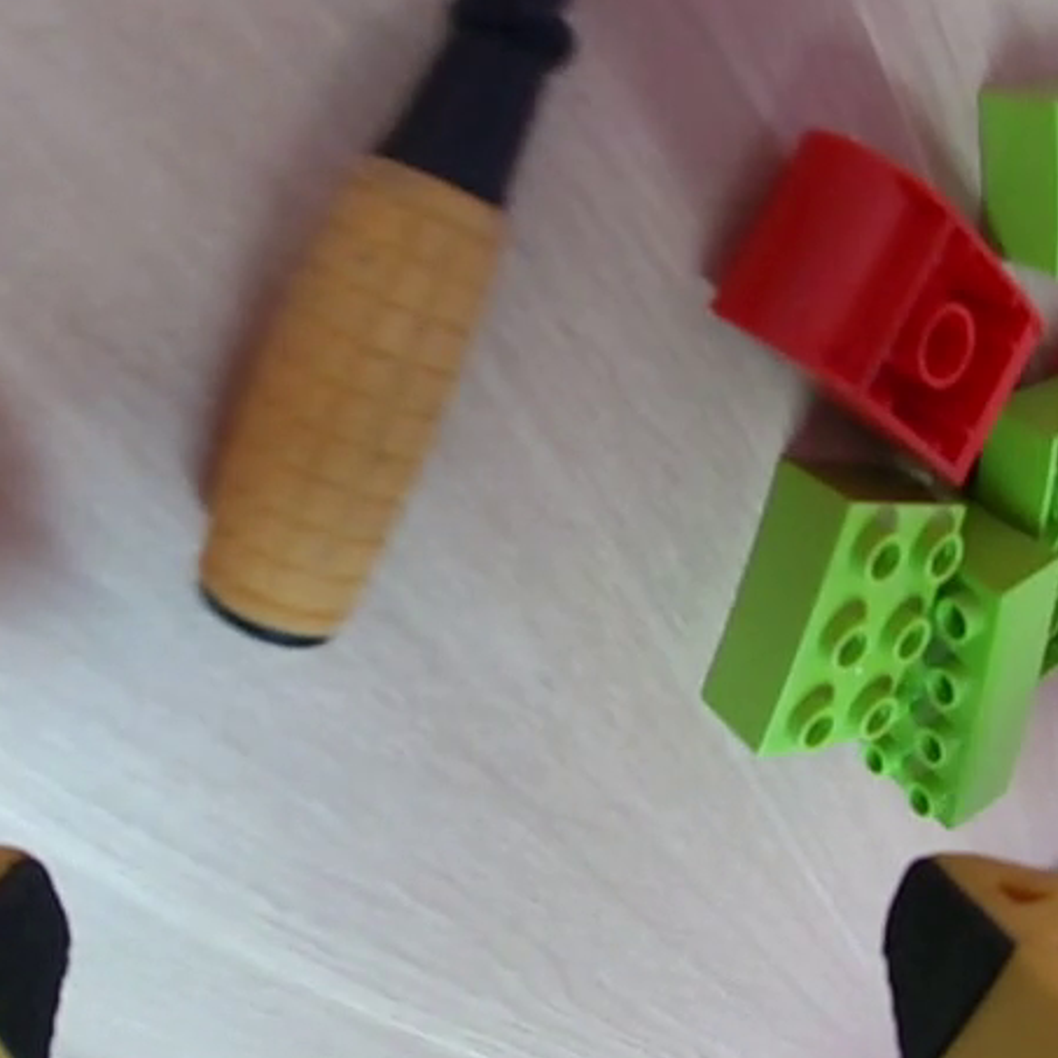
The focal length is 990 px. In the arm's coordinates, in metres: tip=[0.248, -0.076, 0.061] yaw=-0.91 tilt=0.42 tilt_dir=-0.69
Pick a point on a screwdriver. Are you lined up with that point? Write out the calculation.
Screwdriver: at (356, 388)
Going straight down, the gripper lands at: (324, 643)
Gap right in the image ≈ -0.001 m
Gap up in the image ≈ 0.045 m
Image right, in the arm's axes = (cos(yaw), sin(yaw)) = (cos(-0.91), sin(-0.91)) = (0.614, -0.790)
Image up, in the arm's axes = (-sin(yaw), cos(yaw)) = (0.790, 0.614)
Move = gap right × image right + gap up × image up = -0.001 × (0.614, -0.790) + 0.045 × (0.790, 0.614) = (0.035, 0.028) m
Target = tip + move = (0.248, -0.076) + (0.035, 0.028) = (0.283, -0.048) m
Distance to move = √(0.035² + 0.028²) = 0.045 m
Lined up (within 0.02 m)? 0.045 ≥ 0.02, so no
